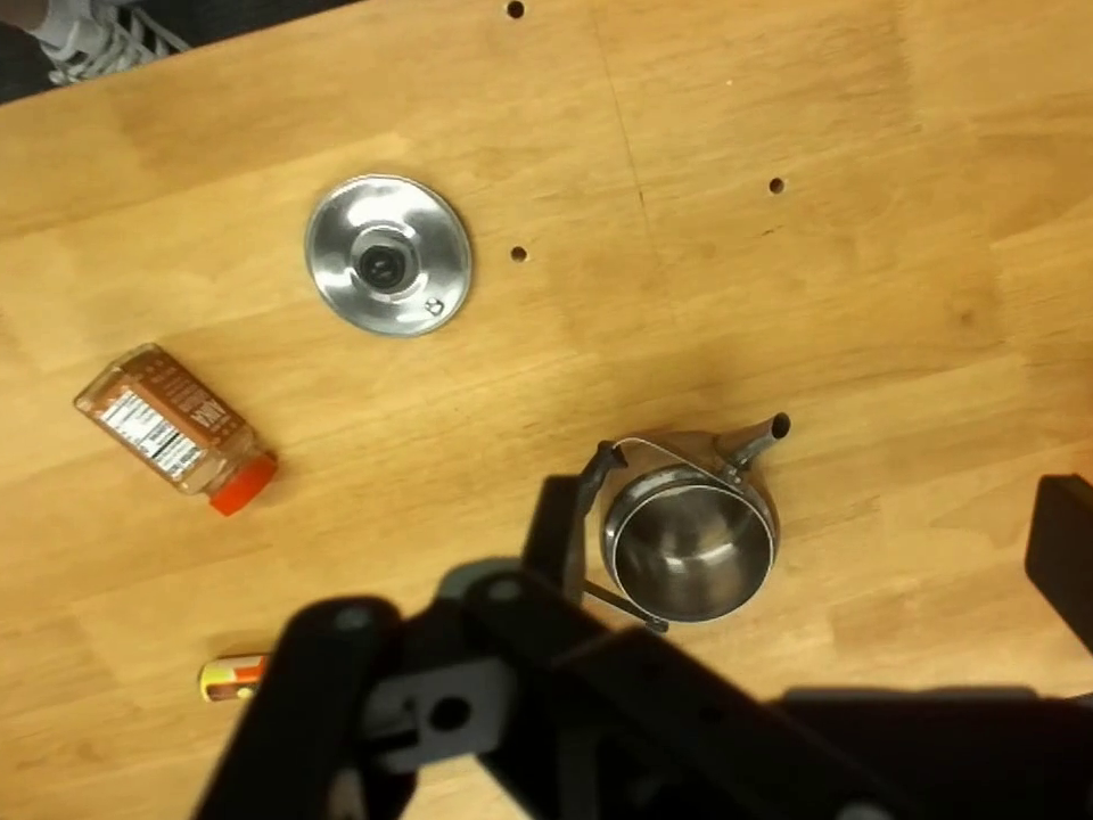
How wide is the spice bottle at (173,427), so I know how far to open the claw? Answer in inches. A rough figure will do. Leave out the unit. Answer: 2
Could you estimate how far the table at (901,296) is from the camera? Answer in inches. A rough figure will do. Leave out the unit. Answer: 21
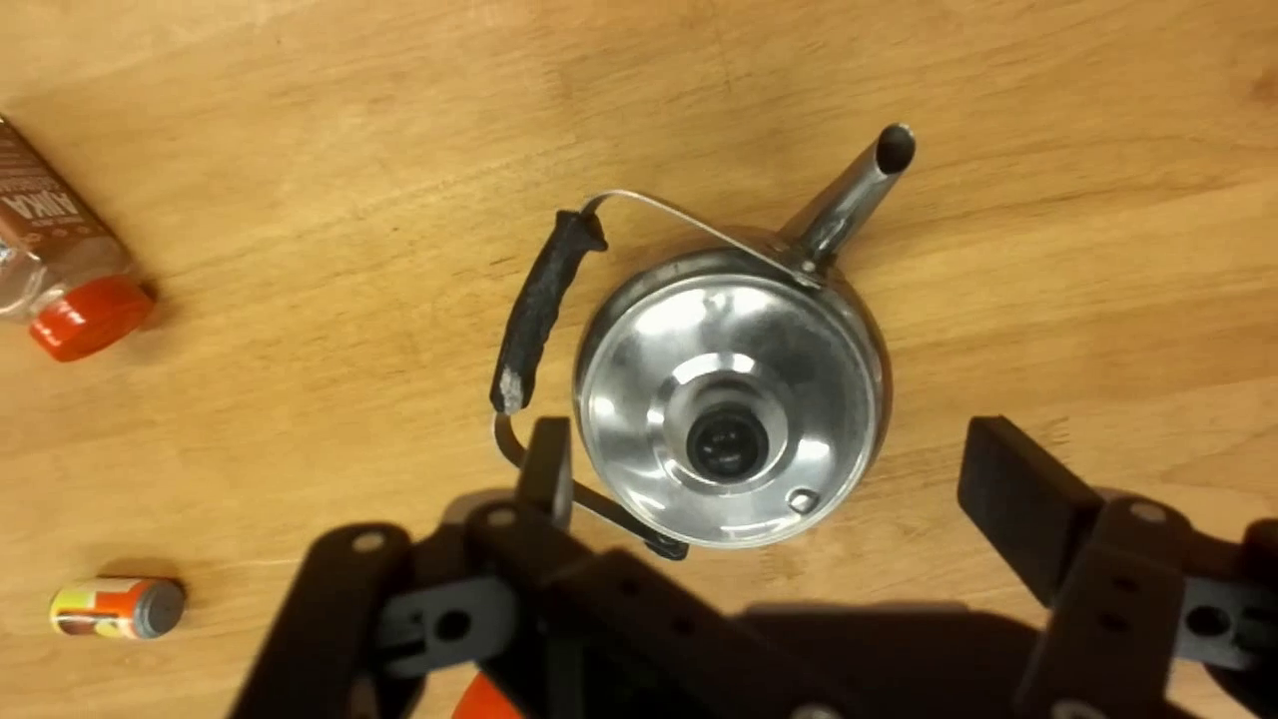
Could you estimate how far the small orange-yellow cylinder at (118,607) is from the camera? Answer in inches. A rough figure will do. Leave out the unit. Answer: 14
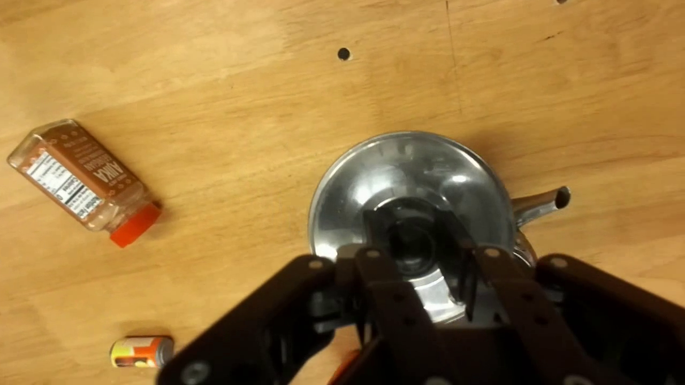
Could you estimate how far the red-capped spice bottle at (85,174) is from the camera? Answer in inches. A rough figure will do. Leave out the unit. Answer: 12
